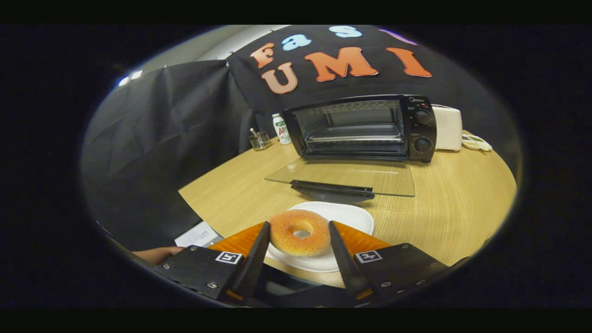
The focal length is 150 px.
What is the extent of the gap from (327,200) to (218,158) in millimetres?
1096

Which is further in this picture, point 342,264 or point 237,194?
point 237,194

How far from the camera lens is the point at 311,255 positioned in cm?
11.3

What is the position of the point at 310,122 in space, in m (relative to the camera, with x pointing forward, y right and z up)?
(0.437, 0.031, 0.164)

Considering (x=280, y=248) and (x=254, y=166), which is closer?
(x=280, y=248)

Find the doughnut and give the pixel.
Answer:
(299, 232)

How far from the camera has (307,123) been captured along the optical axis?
1.409 ft

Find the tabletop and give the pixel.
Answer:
(453, 203)

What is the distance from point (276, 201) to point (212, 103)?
1.120m

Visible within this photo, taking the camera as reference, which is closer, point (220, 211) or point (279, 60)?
point (220, 211)

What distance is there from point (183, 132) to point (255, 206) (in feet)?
3.215

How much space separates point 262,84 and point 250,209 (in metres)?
1.111

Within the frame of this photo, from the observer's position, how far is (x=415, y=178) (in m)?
0.239

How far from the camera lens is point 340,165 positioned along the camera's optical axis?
38.8cm

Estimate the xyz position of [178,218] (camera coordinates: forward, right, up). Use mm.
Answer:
(805, -959, -449)

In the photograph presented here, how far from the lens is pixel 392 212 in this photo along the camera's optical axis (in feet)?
0.644

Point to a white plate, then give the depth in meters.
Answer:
(351,216), 0.215 meters

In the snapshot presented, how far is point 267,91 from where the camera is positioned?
101.0 cm

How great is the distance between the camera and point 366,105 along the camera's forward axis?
27.7 centimetres

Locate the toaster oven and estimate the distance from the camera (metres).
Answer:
(365, 127), 0.415 metres

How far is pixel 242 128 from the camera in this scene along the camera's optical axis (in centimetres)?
119.1
